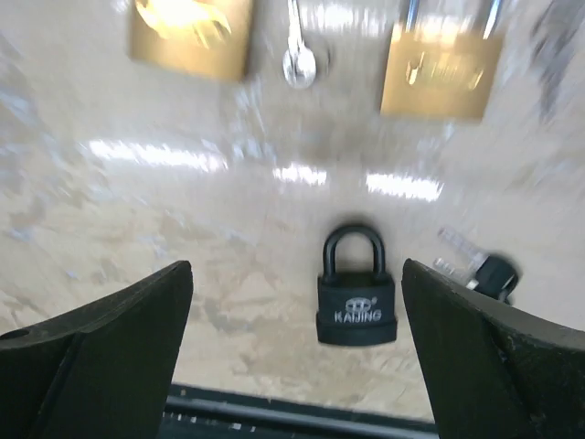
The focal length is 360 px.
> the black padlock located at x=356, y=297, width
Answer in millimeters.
51 mm
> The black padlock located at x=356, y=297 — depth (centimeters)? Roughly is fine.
24 cm
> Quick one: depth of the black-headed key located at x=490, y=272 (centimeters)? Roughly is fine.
24 cm
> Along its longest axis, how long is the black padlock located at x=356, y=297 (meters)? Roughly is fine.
0.09 m
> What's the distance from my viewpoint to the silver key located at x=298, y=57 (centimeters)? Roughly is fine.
20 cm
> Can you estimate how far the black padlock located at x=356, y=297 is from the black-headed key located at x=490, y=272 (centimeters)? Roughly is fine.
9 cm
